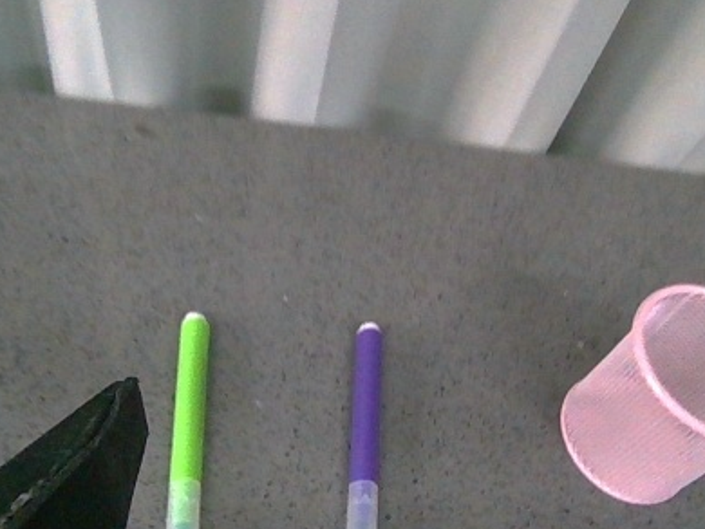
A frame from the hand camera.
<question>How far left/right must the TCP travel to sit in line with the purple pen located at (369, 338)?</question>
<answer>left 0.2 inches</answer>
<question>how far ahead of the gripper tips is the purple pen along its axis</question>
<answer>10.5 inches</answer>
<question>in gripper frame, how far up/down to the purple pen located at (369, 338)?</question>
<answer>down 7.2 inches</answer>
